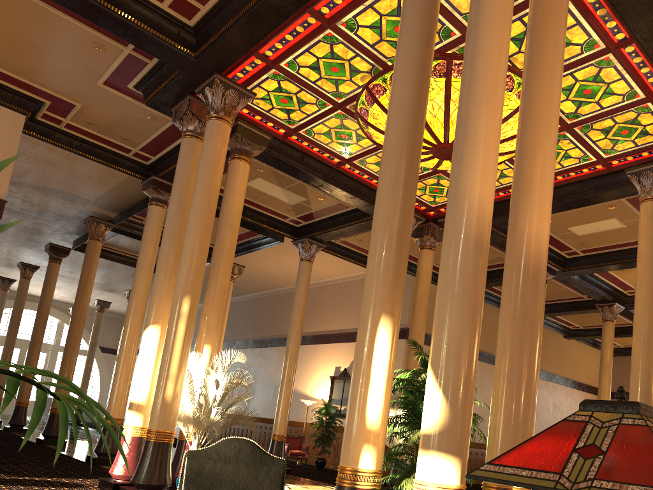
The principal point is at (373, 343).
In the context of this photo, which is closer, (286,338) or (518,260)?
(518,260)

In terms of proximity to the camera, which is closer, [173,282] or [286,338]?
[173,282]

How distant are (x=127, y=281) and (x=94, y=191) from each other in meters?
10.3

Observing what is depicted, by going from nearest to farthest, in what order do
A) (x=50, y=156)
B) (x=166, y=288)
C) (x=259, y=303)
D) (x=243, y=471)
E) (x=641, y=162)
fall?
(x=243, y=471) → (x=166, y=288) → (x=641, y=162) → (x=50, y=156) → (x=259, y=303)

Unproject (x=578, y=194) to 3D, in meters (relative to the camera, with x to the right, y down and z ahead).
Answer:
(3.80, -2.74, 10.20)

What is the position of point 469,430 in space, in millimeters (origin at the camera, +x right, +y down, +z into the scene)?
(695, 605, 3848)

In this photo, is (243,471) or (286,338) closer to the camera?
(243,471)

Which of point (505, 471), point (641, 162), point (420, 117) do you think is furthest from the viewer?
point (641, 162)

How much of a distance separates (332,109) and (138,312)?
5651mm

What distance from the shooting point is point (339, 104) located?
864 cm

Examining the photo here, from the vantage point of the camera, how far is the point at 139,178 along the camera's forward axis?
38.4ft

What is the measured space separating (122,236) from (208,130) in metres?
10.4

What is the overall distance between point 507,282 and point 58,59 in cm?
798

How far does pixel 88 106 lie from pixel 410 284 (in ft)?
30.7

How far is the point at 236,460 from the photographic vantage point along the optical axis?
3.01 metres

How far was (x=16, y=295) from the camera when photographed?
2040 centimetres

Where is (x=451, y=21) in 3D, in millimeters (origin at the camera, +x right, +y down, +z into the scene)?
(922, -3854, 6629)

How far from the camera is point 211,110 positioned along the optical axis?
26.0 feet

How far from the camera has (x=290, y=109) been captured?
8968 millimetres

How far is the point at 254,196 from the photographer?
12655 mm

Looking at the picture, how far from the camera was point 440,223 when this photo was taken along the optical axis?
11.9 metres

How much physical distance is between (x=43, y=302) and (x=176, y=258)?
11643 millimetres

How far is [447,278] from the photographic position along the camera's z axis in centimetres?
399
